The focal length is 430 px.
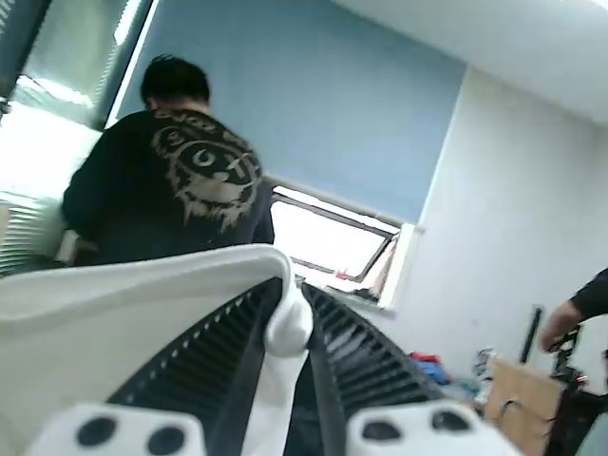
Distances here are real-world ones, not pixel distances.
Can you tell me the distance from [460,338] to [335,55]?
1.458 meters

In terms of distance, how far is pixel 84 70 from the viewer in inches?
63.44

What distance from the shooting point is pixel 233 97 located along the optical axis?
1882 mm

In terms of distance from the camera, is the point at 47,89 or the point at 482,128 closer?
the point at 47,89

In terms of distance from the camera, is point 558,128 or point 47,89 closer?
point 47,89

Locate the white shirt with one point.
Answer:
[95, 324]

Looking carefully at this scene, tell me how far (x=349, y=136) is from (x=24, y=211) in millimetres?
1385

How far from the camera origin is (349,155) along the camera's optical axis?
6.457ft

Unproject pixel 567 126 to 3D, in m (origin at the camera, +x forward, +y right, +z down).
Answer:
(2.223, 1.311, -0.525)

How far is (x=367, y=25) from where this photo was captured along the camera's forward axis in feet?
6.573

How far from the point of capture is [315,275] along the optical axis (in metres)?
1.919

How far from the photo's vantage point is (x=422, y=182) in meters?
2.037

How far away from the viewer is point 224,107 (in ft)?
6.149

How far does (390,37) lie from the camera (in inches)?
79.67

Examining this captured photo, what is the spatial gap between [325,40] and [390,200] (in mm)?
794

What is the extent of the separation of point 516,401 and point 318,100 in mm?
1470

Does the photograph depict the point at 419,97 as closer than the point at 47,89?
No

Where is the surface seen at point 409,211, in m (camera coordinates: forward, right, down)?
(2.021, 0.452, -0.080)
